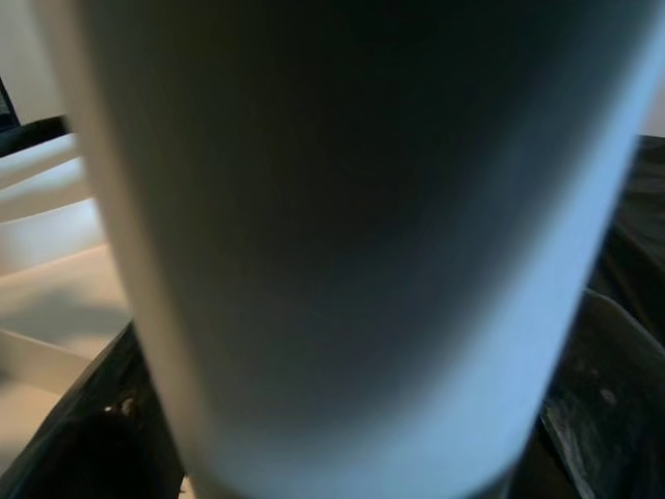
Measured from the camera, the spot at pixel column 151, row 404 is 0.061 meters away.
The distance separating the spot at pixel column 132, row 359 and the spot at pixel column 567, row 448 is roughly 0.068 meters.
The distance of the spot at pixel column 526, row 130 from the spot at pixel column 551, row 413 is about 0.042 meters.
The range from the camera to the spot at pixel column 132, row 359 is 0.065 meters.
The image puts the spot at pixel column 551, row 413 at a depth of 0.061 meters.
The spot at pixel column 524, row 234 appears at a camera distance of 0.062 meters.
